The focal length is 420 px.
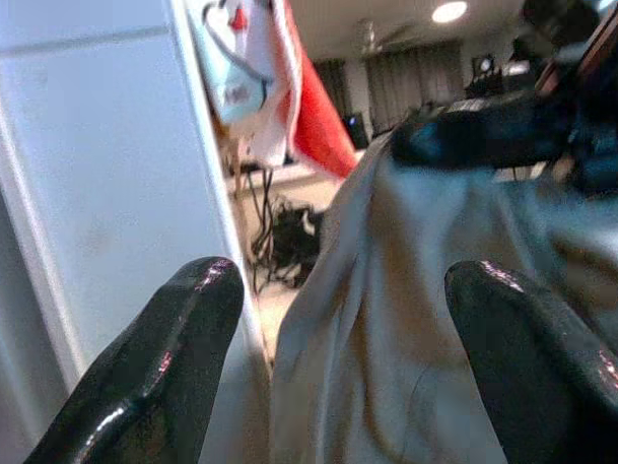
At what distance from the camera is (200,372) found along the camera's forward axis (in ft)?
0.245

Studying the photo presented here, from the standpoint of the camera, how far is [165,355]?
2.49 inches

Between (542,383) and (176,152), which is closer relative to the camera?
(542,383)

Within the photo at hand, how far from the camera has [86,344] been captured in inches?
12.00

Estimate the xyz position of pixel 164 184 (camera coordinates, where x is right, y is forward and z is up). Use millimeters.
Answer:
(-108, 310, 36)

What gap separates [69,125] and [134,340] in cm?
27.9

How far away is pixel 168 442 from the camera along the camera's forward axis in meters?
0.064

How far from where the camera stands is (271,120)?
0.439 m

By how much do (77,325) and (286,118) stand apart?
27.7 cm

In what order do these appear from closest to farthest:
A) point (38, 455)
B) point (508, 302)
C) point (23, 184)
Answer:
point (38, 455)
point (508, 302)
point (23, 184)

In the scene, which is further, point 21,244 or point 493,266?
point 21,244

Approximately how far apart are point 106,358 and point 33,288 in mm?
276

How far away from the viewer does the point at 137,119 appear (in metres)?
0.301

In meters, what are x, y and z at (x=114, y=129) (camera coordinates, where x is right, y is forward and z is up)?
(-0.140, 0.297, 0.074)

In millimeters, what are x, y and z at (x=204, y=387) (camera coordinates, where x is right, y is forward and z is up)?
(-20, 79, -30)

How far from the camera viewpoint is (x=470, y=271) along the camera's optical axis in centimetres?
9.3

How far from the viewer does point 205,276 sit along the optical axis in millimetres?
86

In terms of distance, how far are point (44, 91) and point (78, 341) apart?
0.178 meters

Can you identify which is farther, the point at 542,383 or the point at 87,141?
the point at 87,141

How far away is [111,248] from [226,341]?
247 millimetres

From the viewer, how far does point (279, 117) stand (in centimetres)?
44.1

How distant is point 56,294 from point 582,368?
1.056ft

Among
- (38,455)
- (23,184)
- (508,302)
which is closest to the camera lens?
(38,455)
